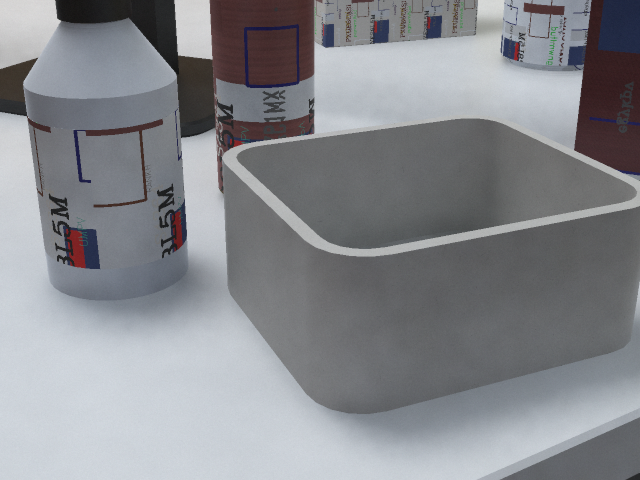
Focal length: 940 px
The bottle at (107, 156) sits 14.8 inches from the camera.
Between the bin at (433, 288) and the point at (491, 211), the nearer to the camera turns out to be the bin at (433, 288).
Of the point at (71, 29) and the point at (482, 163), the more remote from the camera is the point at (482, 163).
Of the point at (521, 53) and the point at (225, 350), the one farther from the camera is the point at (521, 53).
